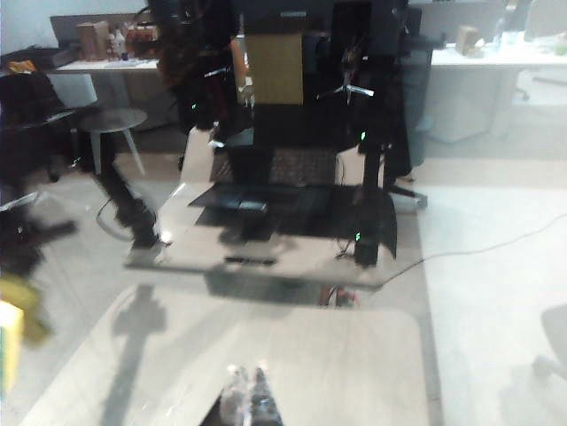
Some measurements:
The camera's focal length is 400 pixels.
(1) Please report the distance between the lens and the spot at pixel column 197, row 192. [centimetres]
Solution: around 140.5 cm
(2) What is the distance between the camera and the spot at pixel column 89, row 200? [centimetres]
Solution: around 296.8 cm
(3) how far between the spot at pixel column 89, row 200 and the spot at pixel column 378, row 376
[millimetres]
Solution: around 2753 mm
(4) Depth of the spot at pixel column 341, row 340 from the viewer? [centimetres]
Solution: around 87.6 cm
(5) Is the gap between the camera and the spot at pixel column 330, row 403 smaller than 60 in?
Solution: yes
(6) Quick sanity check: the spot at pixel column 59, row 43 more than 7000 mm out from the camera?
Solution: no
